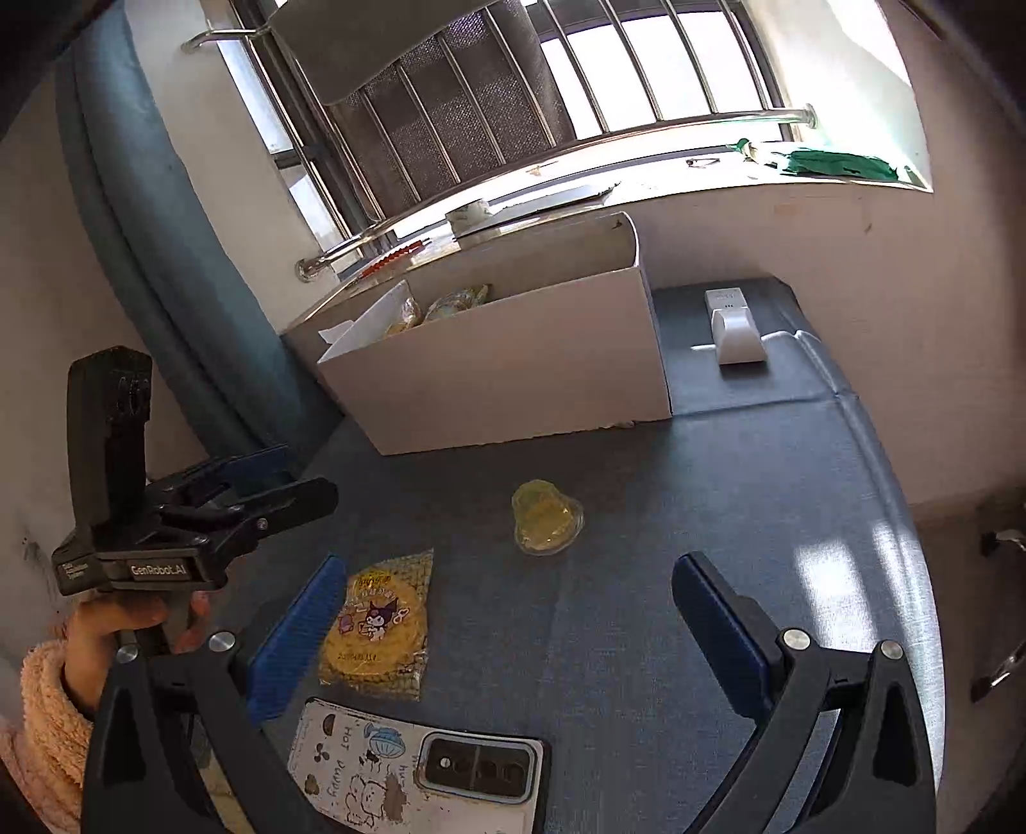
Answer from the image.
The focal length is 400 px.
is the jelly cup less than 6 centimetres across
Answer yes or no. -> Yes
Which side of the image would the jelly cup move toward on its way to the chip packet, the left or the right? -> Left
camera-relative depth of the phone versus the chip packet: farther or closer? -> Closer
